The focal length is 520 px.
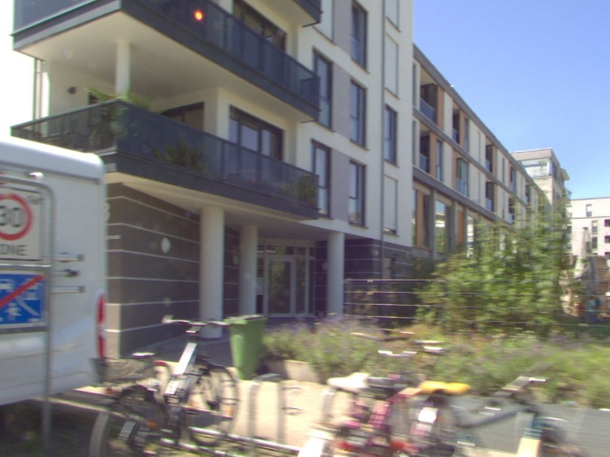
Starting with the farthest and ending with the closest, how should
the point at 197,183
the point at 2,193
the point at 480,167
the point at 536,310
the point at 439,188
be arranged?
the point at 480,167 > the point at 439,188 > the point at 197,183 > the point at 536,310 > the point at 2,193

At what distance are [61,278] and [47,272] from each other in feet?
1.67

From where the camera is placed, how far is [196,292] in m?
14.3

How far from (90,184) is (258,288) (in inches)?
580

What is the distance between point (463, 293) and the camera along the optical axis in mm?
8124

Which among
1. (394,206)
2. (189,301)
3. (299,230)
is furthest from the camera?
(394,206)

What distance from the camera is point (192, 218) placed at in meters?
14.1

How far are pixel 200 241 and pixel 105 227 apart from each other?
8.85 m

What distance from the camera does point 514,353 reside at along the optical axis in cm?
662

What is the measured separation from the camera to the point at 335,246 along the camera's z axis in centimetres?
1786

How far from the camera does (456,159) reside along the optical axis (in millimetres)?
32409

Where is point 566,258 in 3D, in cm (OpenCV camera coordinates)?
(397, 43, 777)

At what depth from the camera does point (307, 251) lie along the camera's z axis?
2090 centimetres

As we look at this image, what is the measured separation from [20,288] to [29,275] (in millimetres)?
130

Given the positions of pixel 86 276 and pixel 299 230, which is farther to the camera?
pixel 299 230

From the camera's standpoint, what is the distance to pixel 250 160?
16840 mm

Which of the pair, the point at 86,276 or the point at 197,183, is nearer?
the point at 86,276

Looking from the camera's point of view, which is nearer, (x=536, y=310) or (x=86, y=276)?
(x=86, y=276)

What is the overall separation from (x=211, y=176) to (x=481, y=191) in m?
29.6

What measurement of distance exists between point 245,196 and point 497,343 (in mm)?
7176

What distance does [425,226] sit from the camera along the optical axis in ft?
95.9

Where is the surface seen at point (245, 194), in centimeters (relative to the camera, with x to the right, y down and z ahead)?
(-141, -77, 1261)

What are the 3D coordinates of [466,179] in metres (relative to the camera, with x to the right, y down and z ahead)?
(10.88, -3.14, 35.06)
